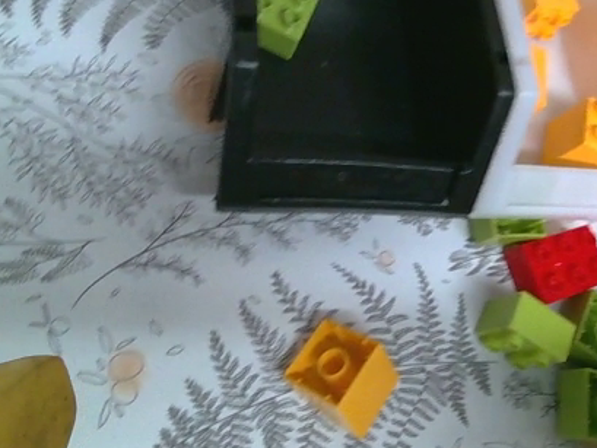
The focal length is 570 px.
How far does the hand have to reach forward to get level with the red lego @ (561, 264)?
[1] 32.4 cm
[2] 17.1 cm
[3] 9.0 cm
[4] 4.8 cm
2
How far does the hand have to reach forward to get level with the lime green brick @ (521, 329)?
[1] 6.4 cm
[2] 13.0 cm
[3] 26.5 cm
2
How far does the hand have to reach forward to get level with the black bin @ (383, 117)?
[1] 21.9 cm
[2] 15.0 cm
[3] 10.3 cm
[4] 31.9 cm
1
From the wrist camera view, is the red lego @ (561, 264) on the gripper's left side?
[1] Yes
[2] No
2
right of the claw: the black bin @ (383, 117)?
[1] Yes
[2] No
1
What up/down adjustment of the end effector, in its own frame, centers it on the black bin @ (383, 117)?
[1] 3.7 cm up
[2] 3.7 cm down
2
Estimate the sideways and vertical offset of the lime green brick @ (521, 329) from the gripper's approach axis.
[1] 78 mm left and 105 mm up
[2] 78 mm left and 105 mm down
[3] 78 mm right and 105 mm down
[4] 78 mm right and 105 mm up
3
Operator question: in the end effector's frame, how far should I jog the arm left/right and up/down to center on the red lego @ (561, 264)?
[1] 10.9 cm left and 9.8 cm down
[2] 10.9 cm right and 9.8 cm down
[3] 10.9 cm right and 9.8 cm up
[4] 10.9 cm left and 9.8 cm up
2
